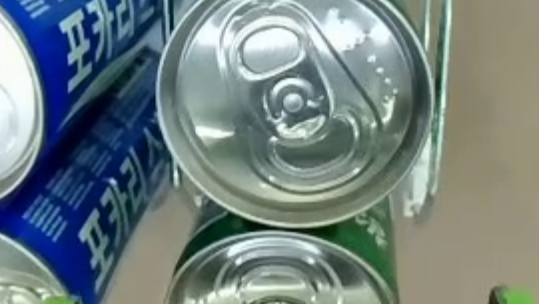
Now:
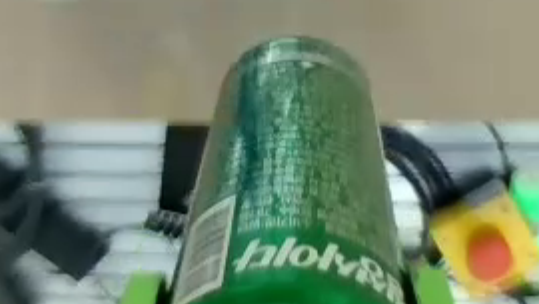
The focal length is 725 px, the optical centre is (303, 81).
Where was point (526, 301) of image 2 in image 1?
out of view
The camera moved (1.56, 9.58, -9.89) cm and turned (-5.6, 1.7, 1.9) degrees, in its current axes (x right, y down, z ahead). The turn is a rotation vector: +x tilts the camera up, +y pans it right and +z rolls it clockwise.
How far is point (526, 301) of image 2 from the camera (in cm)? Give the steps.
Same point in image 1: out of view, so can't triangulate
Estimated depth ≈ 62.9 cm
